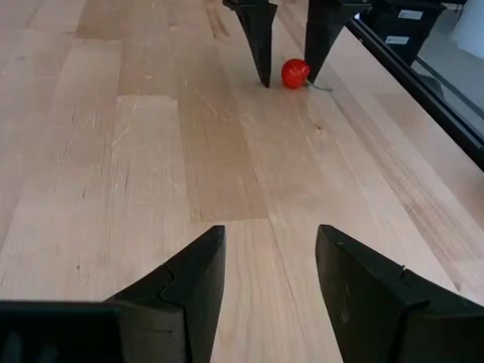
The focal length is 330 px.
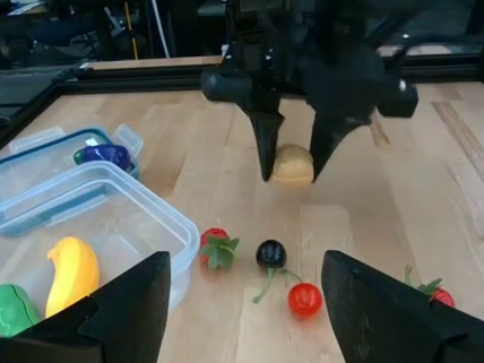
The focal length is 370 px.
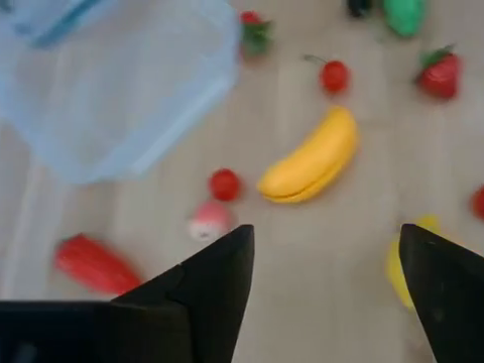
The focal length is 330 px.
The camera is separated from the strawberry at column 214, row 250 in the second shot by 305 millimetres.
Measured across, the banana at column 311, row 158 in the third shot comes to 37 millimetres.
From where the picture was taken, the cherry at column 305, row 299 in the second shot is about 267 millimetres away.
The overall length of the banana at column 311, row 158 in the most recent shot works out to 87 millimetres.
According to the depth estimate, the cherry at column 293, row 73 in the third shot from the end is 293 millimetres from the camera.
